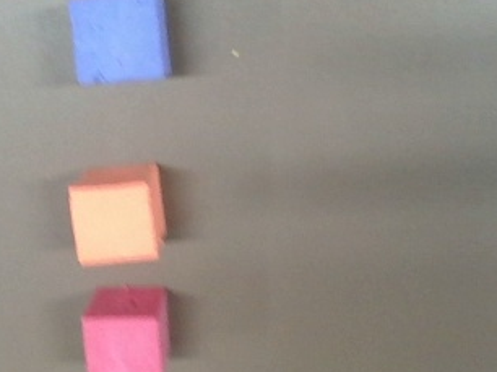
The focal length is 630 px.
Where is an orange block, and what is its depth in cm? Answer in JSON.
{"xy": [114, 213], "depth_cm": 46.4}
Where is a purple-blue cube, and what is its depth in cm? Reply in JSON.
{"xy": [121, 38], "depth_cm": 43.6}
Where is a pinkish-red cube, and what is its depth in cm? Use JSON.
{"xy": [127, 338], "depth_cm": 49.5}
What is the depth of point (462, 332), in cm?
54.6
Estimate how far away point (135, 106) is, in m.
0.507
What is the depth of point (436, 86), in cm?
49.3
